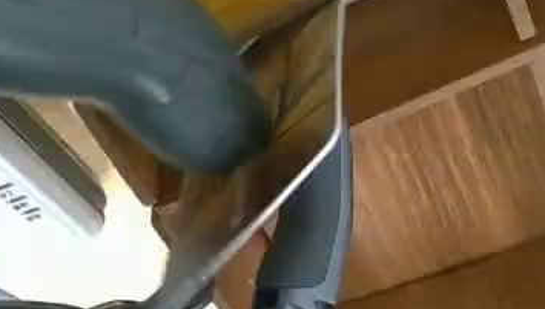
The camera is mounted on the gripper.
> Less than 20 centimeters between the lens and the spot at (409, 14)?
Yes
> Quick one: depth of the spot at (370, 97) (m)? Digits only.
0.152
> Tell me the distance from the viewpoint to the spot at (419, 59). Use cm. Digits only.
15.2
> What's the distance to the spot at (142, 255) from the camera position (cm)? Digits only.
33.5
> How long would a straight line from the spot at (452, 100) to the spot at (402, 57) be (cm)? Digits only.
5.0
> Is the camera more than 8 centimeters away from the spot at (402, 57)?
Yes
